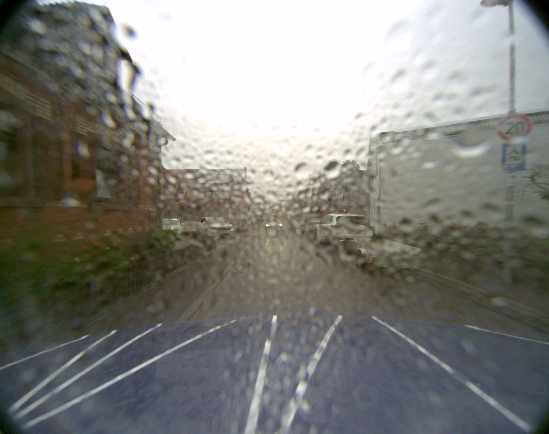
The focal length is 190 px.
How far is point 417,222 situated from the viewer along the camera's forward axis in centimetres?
1002

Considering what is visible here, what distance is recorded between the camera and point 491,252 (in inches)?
195

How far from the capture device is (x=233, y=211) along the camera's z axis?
23.1 meters

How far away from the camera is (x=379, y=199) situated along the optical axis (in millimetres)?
13038

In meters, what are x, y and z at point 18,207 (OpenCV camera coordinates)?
(-4.52, -0.21, 3.39)

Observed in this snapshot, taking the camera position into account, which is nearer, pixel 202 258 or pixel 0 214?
pixel 0 214

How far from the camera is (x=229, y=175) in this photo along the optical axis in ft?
85.2

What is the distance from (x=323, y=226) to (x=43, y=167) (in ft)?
30.6

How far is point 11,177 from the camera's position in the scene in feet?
11.1

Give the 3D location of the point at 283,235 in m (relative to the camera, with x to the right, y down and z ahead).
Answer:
(0.65, 1.37, 16.54)

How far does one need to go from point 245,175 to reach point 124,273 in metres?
23.5

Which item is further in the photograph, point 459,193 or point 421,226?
point 459,193

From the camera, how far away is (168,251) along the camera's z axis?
251 inches

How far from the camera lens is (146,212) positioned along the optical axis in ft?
21.9

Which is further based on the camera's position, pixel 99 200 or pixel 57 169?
pixel 99 200

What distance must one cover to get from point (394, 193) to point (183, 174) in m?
25.2

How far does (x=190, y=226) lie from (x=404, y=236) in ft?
52.6

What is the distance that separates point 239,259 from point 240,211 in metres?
16.1

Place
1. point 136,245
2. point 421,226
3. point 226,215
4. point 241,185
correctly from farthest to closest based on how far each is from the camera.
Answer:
point 241,185, point 226,215, point 421,226, point 136,245

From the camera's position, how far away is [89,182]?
15.2ft

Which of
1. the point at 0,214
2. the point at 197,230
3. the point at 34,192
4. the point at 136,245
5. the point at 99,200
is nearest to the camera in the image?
the point at 0,214

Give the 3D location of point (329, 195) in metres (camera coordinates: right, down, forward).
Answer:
(7.26, -3.15, 25.85)

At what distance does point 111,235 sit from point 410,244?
10.3 meters
